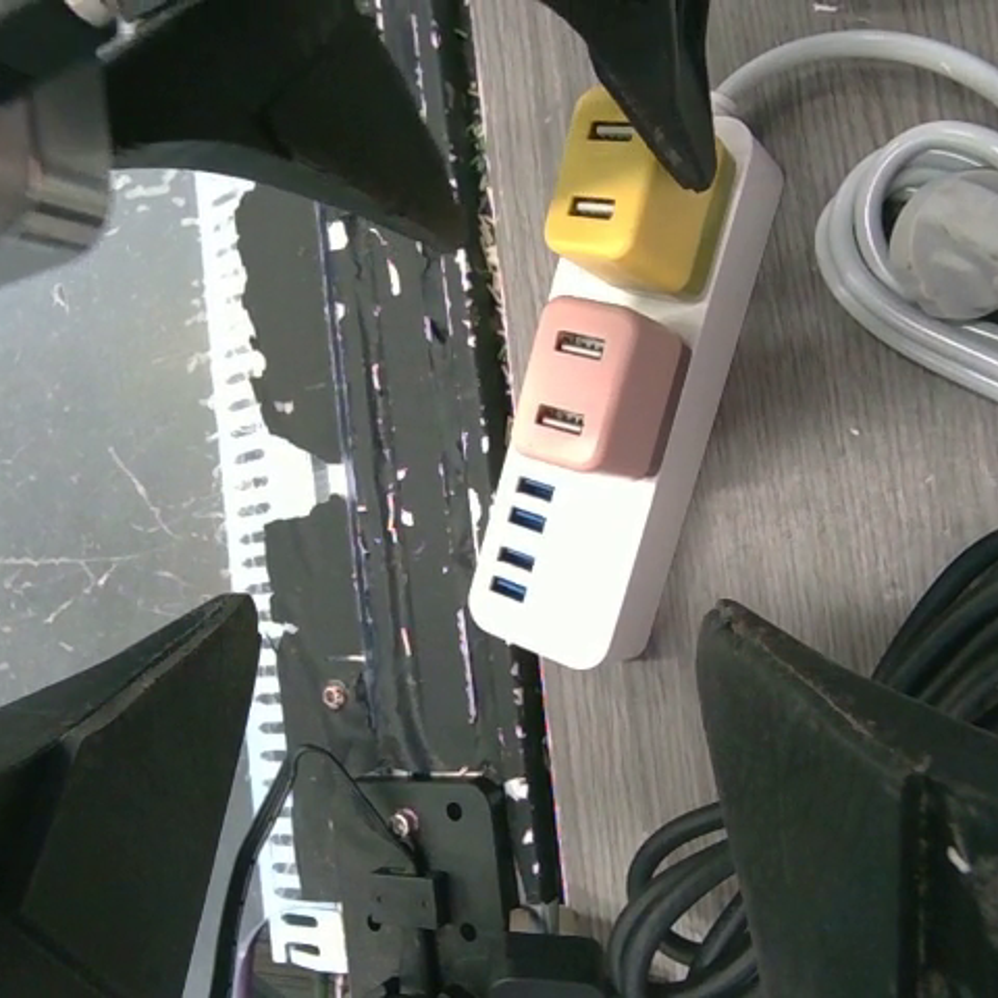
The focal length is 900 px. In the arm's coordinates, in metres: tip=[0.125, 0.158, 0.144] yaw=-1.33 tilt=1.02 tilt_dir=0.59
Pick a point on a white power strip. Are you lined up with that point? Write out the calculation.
White power strip: pixel (593, 524)
Where the gripper would land if lowered vertically: (696, 592)
Offset right in the image ≈ -0.021 m
Offset up in the image ≈ 0.020 m
Image right, in the arm's axes = (cos(yaw), sin(yaw)) = (cos(-1.33), sin(-1.33)) = (0.238, -0.971)
Image up, in the arm's axes = (-sin(yaw), cos(yaw)) = (0.971, 0.238)
Move = offset right * image right + offset up * image up = -0.021 * (0.238, -0.971) + 0.020 * (0.971, 0.238) = (0.014, 0.025) m
New position = tip + move = (0.125, 0.158) + (0.014, 0.025) = (0.139, 0.183) m
Distance to move = sqrt(0.014^2 + 0.025^2) = 0.029 m
Lined up (within 0.02 m)? 0.029 >= 0.02, so no
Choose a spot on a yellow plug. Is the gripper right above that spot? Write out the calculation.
Yellow plug: pixel (631, 227)
Where the gripper would land if lowered vertically: (696, 592)
Offset right in the image ≈ 0.008 m, after correcting for the viewing angle (in raw pixels, the point is left of the landing spot)
Offset up in the image ≈ 0.086 m
Image right, in the arm's axes = (cos(yaw), sin(yaw)) = (cos(-1.33), sin(-1.33)) = (0.238, -0.971)
Image up, in the arm's axes = (-sin(yaw), cos(yaw)) = (0.971, 0.238)
Move = offset right * image right + offset up * image up = 0.008 * (0.238, -0.971) + 0.086 * (0.971, 0.238) = (0.085, 0.013) m
New position = tip + move = (0.125, 0.158) + (0.085, 0.013) = (0.210, 0.171) m
Distance to move = sqrt(0.085^2 + 0.013^2) = 0.086 m
Lined up (within 0.02 m)? 0.086 >= 0.02, so no
